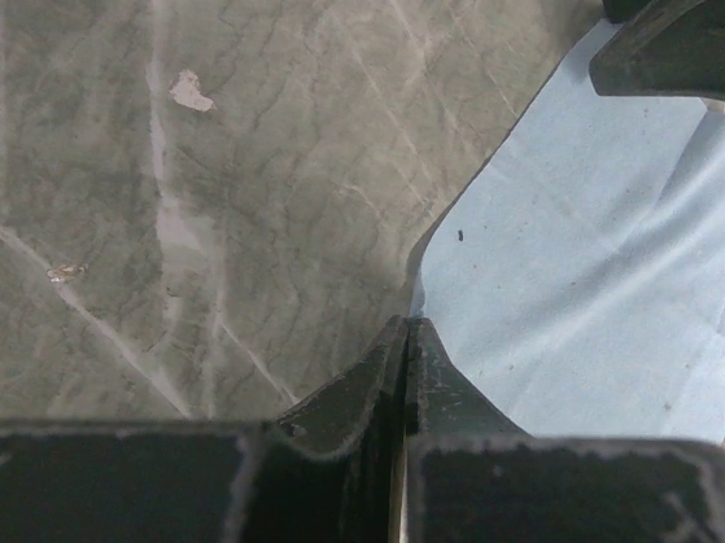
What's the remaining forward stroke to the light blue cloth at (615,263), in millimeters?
33 mm.

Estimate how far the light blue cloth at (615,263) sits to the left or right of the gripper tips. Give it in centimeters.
I'd say 6.5 cm to the right.

